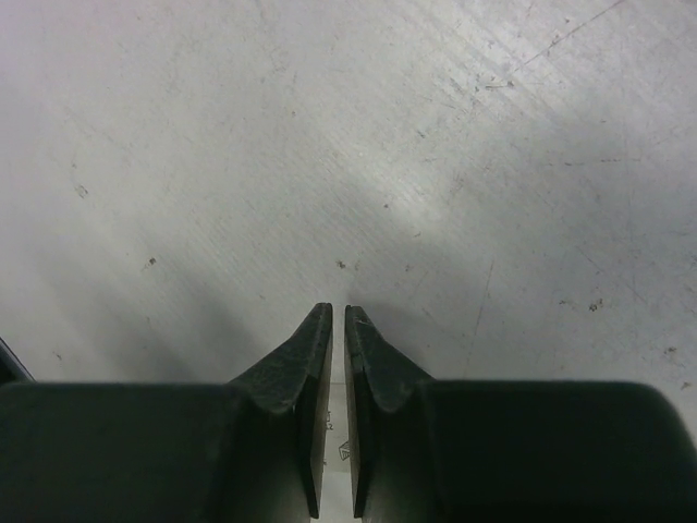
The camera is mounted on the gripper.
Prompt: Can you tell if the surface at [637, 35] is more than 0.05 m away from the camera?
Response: yes

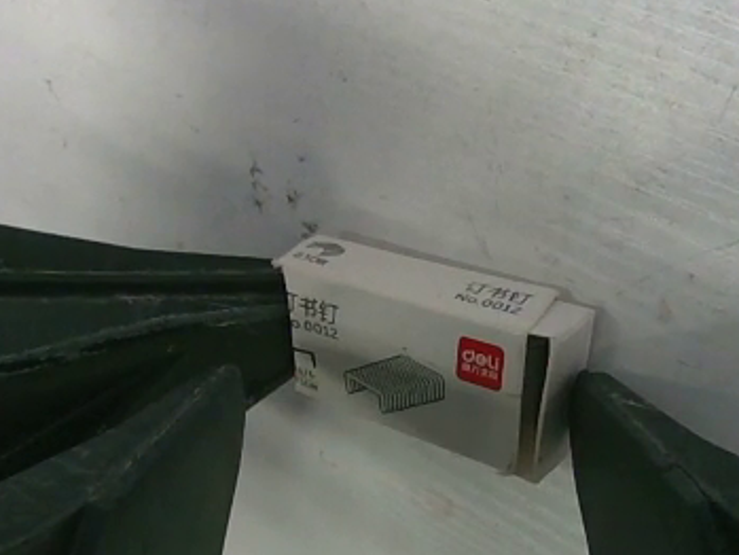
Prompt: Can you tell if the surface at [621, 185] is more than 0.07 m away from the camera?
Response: yes

